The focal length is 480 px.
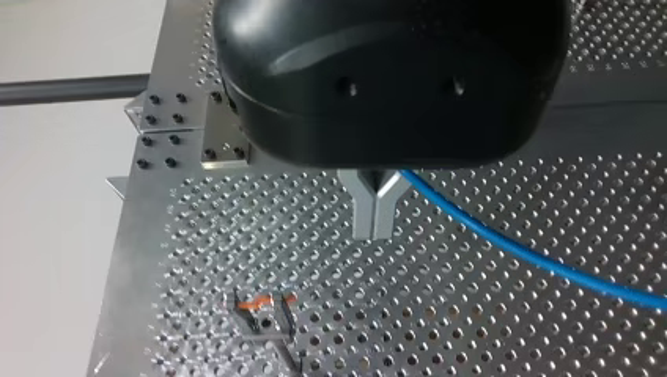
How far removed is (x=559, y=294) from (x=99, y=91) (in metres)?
0.576

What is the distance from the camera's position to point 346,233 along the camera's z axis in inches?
17.89

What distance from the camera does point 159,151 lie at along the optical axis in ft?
1.686

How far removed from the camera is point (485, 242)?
444 mm

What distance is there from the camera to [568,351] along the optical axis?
39.2 centimetres

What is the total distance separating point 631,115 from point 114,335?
1.818 feet

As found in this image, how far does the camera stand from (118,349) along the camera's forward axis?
409 mm

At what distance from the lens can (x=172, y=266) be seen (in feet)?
1.461

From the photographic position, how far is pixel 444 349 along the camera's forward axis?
0.396m

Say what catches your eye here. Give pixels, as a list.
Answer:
- blue cable (535,263)

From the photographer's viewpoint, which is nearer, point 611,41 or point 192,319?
point 192,319

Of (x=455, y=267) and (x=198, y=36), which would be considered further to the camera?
(x=198, y=36)

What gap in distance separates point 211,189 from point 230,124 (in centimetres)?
8.1

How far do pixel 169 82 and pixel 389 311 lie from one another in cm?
37.2

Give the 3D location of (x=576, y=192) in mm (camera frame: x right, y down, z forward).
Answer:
(230, -11, 466)

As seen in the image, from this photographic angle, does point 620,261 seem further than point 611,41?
No

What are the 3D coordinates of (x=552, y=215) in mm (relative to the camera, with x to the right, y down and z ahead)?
(202, 12, 454)

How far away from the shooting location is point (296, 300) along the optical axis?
42.3 cm
